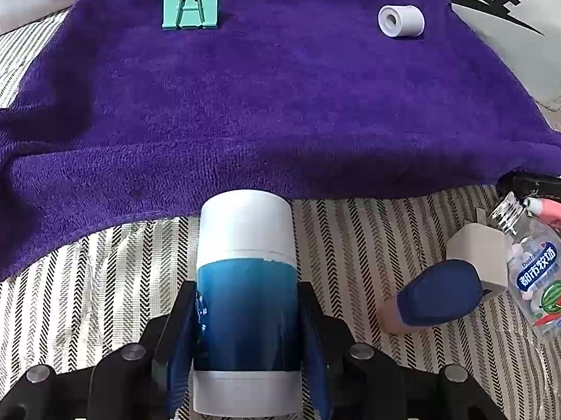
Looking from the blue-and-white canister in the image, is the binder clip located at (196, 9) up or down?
Up

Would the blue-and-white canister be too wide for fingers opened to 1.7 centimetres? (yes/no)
Yes

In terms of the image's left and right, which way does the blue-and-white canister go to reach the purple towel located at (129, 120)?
Left

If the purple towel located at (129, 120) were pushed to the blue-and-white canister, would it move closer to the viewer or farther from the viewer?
Closer

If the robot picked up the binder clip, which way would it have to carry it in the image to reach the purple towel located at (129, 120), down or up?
Down

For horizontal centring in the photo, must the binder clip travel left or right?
Right

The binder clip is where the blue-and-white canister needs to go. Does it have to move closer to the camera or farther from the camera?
Farther

